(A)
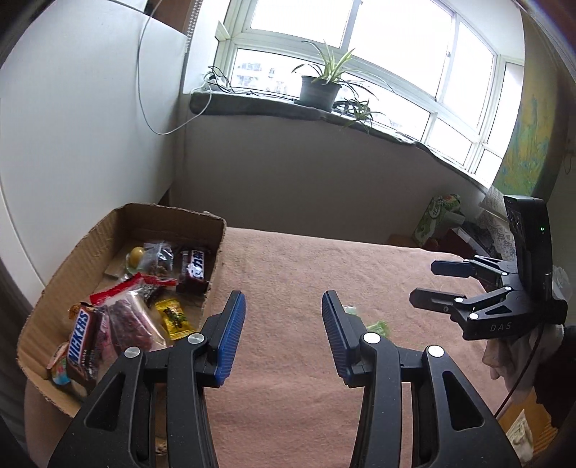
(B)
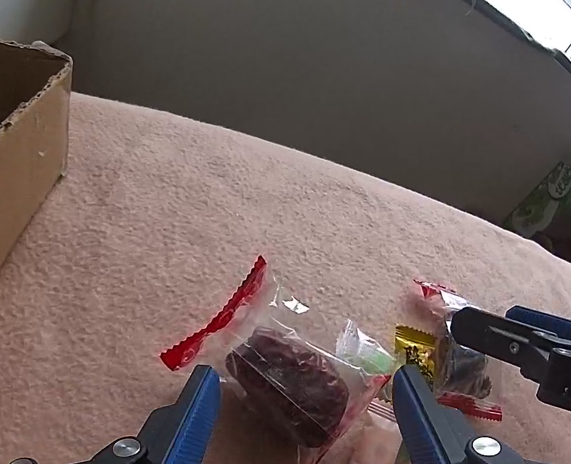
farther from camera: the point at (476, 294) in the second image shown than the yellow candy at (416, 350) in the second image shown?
Yes.

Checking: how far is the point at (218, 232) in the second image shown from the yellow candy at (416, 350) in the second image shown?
Approximately 11.7 cm.

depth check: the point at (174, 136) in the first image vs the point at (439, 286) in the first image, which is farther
That's the point at (174, 136) in the first image.

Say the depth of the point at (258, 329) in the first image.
Its depth is about 22.9 cm.

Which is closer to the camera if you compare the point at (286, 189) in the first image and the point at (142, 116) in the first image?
The point at (142, 116) in the first image is the nearer one.

